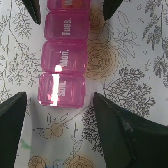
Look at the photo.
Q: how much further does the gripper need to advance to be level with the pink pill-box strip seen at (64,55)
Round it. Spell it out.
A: two centimetres
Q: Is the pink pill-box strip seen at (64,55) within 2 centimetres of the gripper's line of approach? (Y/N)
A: N
